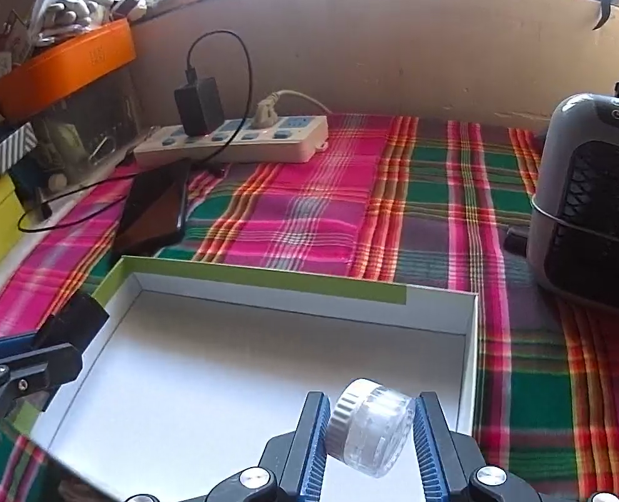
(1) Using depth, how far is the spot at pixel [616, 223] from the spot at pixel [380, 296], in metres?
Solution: Roughly 0.138 metres
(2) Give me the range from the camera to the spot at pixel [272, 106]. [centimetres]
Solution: Roughly 43.3 centimetres
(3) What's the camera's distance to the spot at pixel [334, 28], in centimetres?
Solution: Roughly 45.2 centimetres
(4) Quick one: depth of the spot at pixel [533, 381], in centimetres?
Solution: Roughly 17.2 centimetres
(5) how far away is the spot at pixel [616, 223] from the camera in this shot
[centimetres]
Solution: Roughly 15.6 centimetres
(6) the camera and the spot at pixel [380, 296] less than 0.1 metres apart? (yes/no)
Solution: No
